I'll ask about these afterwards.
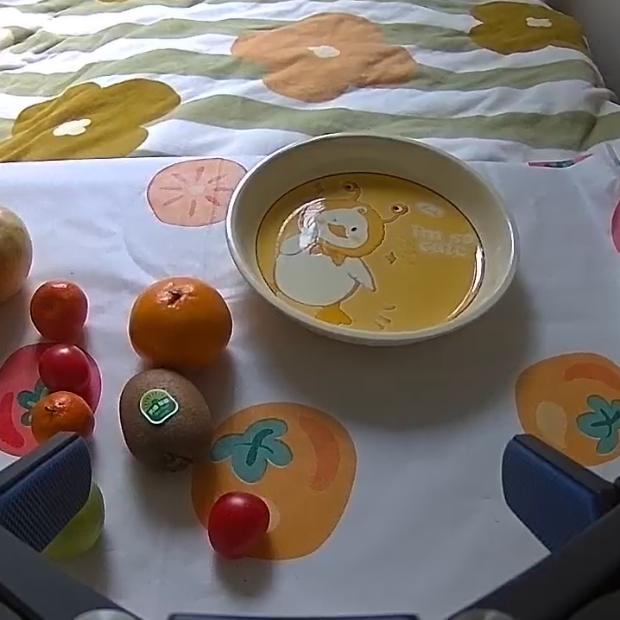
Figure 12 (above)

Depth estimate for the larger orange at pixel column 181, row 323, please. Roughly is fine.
Around 363 mm.
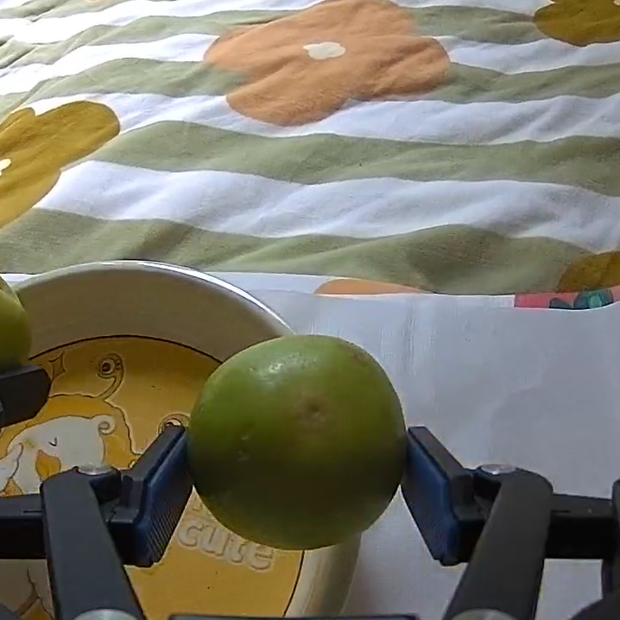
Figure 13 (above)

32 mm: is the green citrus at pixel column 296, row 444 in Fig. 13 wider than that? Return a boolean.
true
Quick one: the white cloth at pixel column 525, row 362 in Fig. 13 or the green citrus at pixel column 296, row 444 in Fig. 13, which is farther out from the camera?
Probably the white cloth.
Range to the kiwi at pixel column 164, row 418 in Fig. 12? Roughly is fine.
Close to 330 mm.
